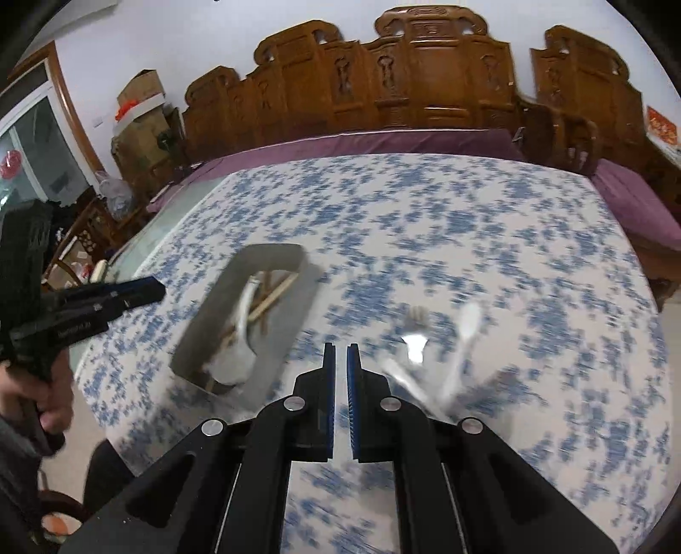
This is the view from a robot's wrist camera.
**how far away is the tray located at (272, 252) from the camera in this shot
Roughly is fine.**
36cm

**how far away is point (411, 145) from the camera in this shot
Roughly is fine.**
87cm

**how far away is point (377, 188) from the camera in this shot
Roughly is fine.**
48cm

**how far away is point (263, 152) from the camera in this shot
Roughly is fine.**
124cm

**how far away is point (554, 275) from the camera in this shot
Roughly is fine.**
26cm

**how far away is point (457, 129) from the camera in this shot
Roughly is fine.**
91cm

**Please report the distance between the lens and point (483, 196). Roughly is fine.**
40cm

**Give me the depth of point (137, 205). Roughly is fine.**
142cm

